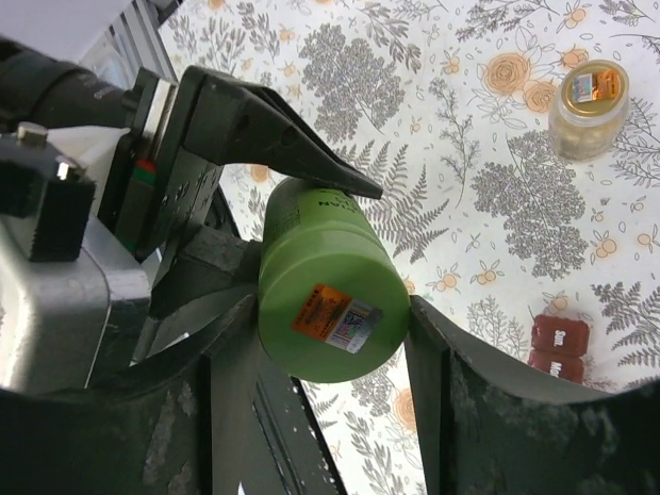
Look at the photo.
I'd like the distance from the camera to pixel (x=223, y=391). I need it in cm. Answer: 9.7 cm
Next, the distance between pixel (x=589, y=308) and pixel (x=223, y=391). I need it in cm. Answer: 34.0 cm
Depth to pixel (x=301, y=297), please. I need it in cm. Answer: 12.7 cm
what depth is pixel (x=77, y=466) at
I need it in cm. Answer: 5.0 cm
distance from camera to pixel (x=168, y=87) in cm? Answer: 11.9 cm
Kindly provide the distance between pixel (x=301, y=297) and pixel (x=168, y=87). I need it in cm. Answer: 7.2 cm
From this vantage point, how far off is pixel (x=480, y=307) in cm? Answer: 37.8 cm
